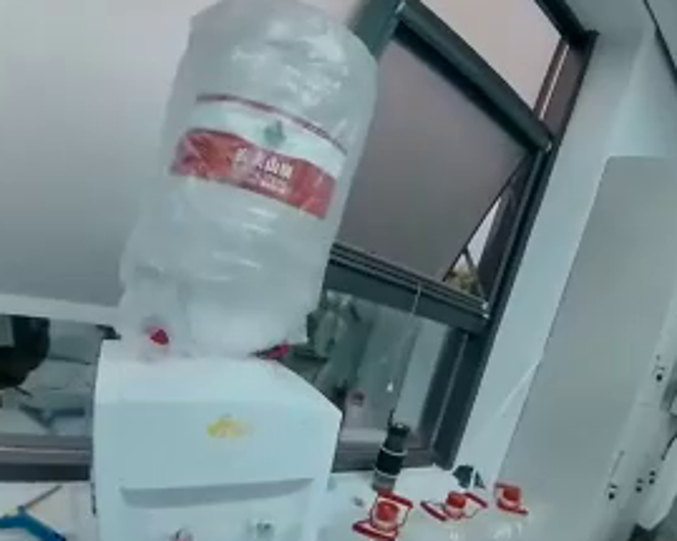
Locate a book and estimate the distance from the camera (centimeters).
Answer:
I don't see any book in this image.
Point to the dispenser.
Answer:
x=200, y=504
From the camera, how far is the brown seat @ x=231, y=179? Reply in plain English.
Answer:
The camera can't see the brown seat from here.
